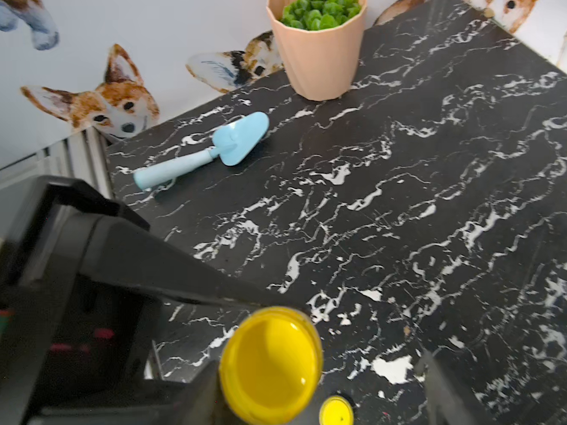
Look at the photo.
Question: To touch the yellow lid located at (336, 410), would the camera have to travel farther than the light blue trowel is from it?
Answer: no

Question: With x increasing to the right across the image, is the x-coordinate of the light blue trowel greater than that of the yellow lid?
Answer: no

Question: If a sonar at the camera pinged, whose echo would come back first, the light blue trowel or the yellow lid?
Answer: the yellow lid

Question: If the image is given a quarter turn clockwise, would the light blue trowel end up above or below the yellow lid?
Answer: above

